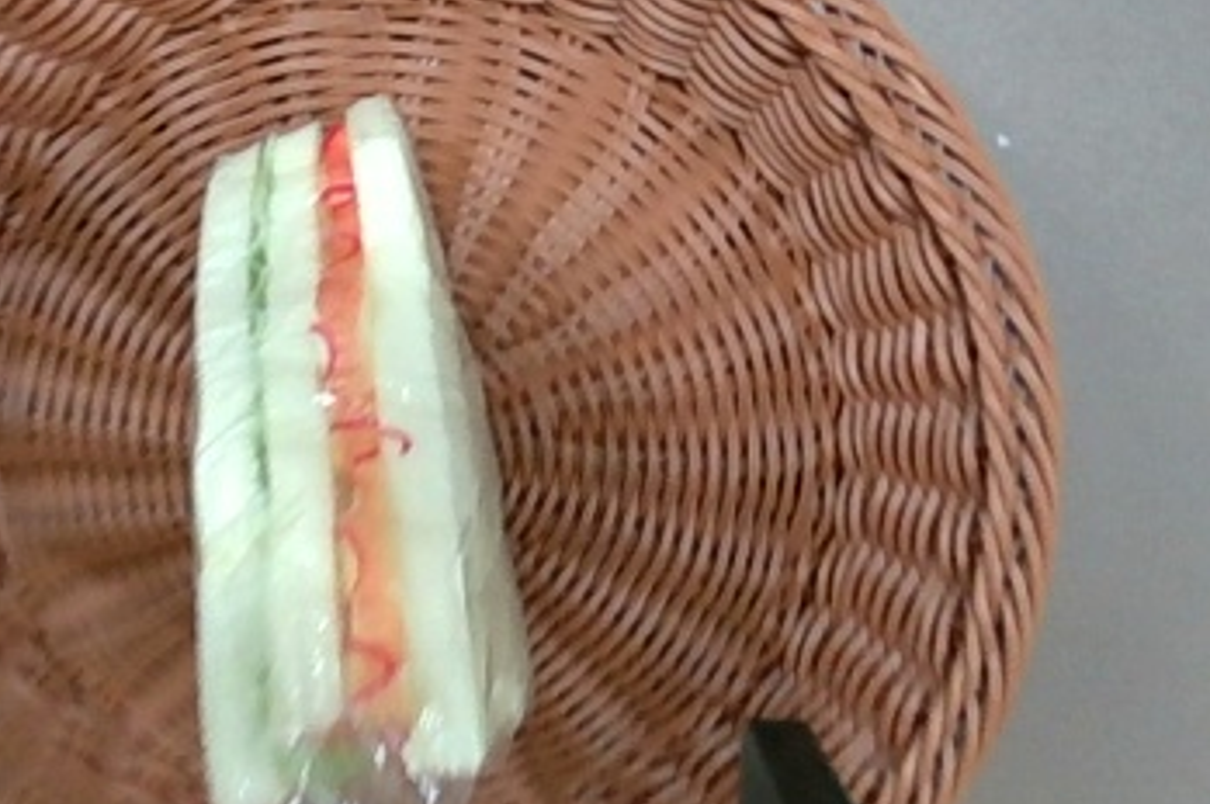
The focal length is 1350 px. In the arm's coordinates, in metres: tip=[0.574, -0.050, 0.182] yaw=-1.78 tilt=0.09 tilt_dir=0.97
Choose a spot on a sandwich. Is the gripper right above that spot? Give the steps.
Sandwich: at (341, 500)
Going straight down, the gripper lands at: (415, 554)
Offset right in the image ≈ -0.014 m
Offset up in the image ≈ 0.008 m
Image right, in the arm's axes = (cos(yaw), sin(yaw)) = (cos(-1.78), sin(-1.78)) = (-0.208, -0.978)
Image up, in the arm's axes = (-sin(yaw), cos(yaw)) = (0.978, -0.208)
Move = offset right × image right + offset up × image up = -0.014 × (-0.208, -0.978) + 0.008 × (0.978, -0.208) = (0.011, 0.012) m
New position = tip + move = (0.574, -0.050) + (0.011, 0.012) = (0.585, -0.038) m
Distance to move = √(0.011² + 0.012²) = 0.016 m
Lined up (within 0.02 m)? 0.016 < 0.02, so yes
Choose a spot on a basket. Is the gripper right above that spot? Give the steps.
Basket: at (788, 154)
Going straight down, the gripper lands at: (415, 554)
Offset right in the image ≈ 0.077 m
Offset up in the image ≈ 0.067 m
Image right, in the arm's axes = (cos(yaw), sin(yaw)) = (cos(-1.78), sin(-1.78)) = (-0.208, -0.978)
Image up, in the arm's axes = (-sin(yaw), cos(yaw)) = (0.978, -0.208)
Move = offset right × image right + offset up × image up = 0.077 × (-0.208, -0.978) + 0.067 × (0.978, -0.208) = (0.050, -0.089) m
New position = tip + move = (0.574, -0.050) + (0.050, -0.089) = (0.624, -0.139) m
Distance to move = √(0.050² + (-0.089)²) = 0.102 m
Lined up (within 0.02 m)? 0.102 ≥ 0.02, so no
